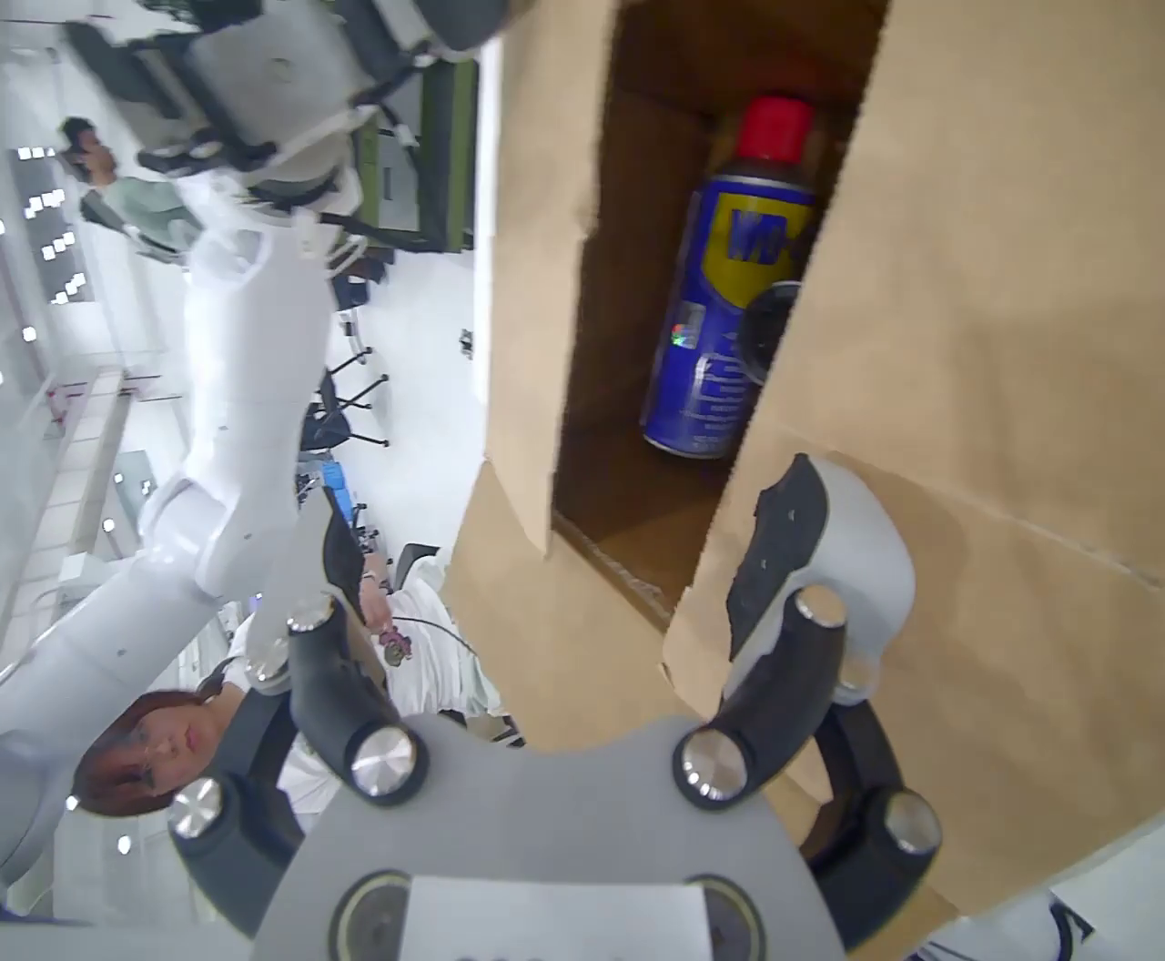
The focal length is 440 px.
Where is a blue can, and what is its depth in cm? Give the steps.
Position in the image: (746, 221)
Edge pixels: (694, 456), (762, 166)
Span in pixels = sqrt((762 - 694)**2 + (456 - 166)**2) = 298 px
Physical span ~ 15.6 cm
Distance from the camera = focal length * physical span / span in pixels = 440 * 15.6 / 298 = 23.0 cm
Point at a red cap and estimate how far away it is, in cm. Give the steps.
Position in the image: (774, 128)
Edge pixels: (741, 123), (807, 134)
Span in pixels = sqrt((807 - 741)**2 + (134 - 123)**2) = 67 px
Physical span ~ 3.3 cm
Distance from the camera = focal length * physical span / span in pixels = 440 * 3.3 / 67 = 21.7 cm
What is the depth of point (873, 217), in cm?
9.9
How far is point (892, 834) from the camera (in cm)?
5.7
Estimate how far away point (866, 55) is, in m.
0.17
